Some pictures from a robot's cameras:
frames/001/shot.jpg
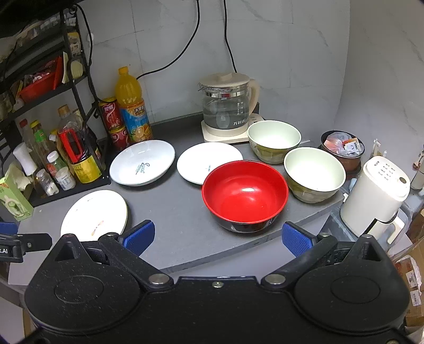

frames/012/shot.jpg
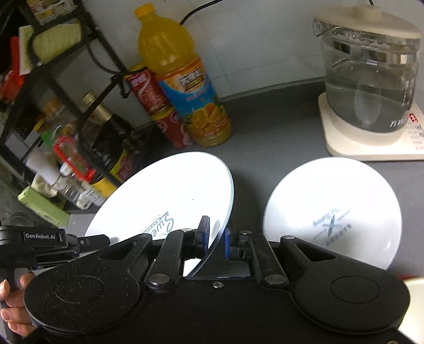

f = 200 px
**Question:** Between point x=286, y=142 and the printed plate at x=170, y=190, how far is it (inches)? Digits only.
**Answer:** 8.1

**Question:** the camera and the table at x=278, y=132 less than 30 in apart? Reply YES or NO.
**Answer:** YES.

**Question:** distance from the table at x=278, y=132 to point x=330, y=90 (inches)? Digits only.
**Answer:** 5.0

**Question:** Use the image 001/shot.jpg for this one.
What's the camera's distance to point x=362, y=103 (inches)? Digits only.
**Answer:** 29.3

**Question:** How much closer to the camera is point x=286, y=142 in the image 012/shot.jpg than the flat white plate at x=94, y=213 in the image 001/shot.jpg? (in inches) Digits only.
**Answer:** 4.4

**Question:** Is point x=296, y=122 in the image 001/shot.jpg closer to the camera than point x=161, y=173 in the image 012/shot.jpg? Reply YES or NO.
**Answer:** NO.

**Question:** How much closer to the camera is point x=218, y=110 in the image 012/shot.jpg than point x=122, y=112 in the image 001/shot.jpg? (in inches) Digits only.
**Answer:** 7.9

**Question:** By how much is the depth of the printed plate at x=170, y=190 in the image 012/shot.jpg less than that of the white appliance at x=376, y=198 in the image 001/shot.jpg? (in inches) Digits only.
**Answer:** 9.8

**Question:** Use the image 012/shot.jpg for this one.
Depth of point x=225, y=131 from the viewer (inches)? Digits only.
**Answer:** 14.1

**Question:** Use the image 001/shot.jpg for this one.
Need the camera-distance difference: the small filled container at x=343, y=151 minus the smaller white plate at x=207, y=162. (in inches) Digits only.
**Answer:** 7.7

